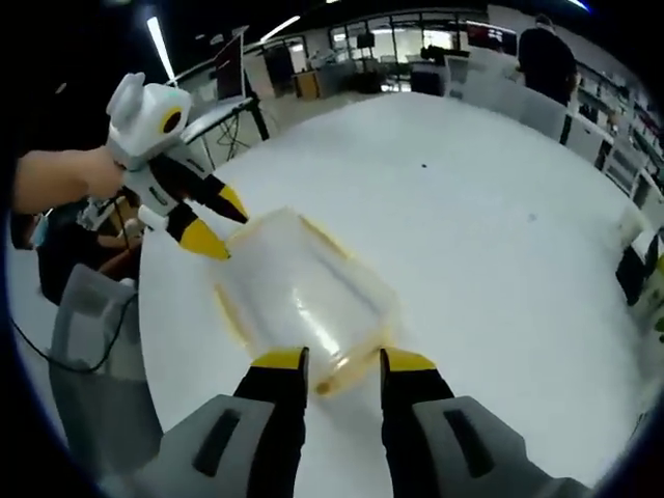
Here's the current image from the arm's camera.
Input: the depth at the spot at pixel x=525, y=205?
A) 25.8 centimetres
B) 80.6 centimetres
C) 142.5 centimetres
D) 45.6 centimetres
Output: A
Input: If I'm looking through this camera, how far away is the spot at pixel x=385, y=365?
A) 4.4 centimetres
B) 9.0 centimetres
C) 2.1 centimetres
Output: B
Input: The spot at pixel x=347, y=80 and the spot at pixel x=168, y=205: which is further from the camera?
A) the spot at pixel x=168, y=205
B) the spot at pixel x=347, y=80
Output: B
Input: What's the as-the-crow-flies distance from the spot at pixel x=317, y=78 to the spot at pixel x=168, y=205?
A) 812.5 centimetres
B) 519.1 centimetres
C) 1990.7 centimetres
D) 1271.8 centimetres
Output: B
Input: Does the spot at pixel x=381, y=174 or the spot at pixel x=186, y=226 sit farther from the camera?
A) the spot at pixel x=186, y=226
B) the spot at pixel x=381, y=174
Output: B
